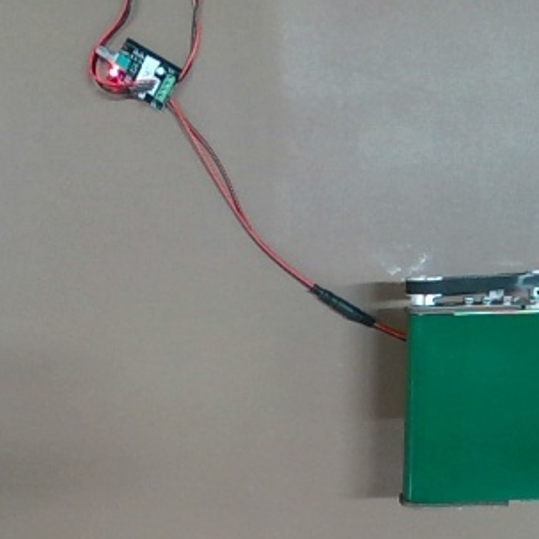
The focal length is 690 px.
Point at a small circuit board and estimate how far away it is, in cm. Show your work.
Pixel: (135, 61)
Edges: (115, 57), (171, 89)
Span in pixels = sqrt((171 - 115)^2 + (89 - 57)^2) = 64 px
True span ≈ 4.9 cm
Distance from the camera = focal length * true span / span in pixels = 690 * 4.9 / 64 = 52.8 cm
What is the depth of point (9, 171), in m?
0.56
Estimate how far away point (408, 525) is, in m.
0.61
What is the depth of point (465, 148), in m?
0.55
